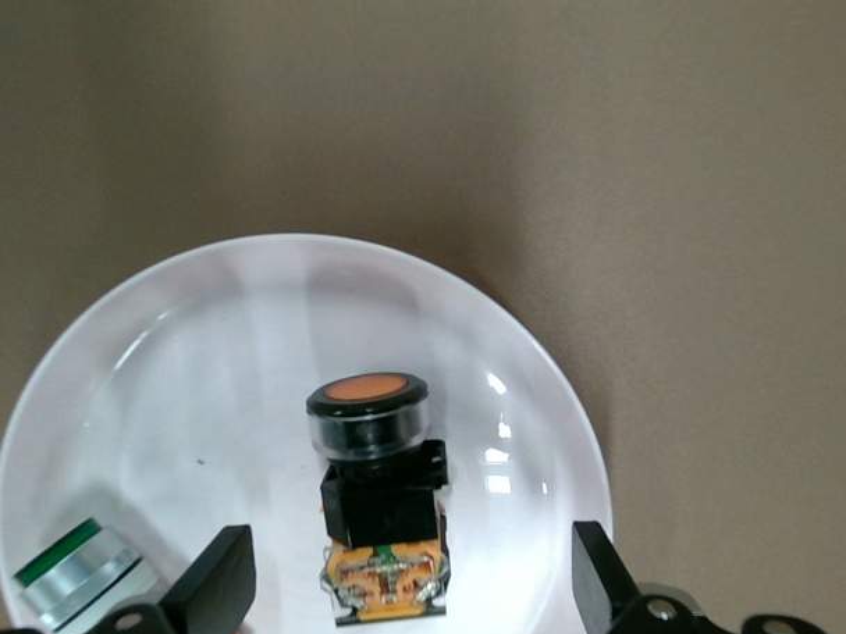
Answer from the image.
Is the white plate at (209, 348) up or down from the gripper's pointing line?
up
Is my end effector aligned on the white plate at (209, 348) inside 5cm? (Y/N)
N
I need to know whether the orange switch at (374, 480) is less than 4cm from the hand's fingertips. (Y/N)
Y
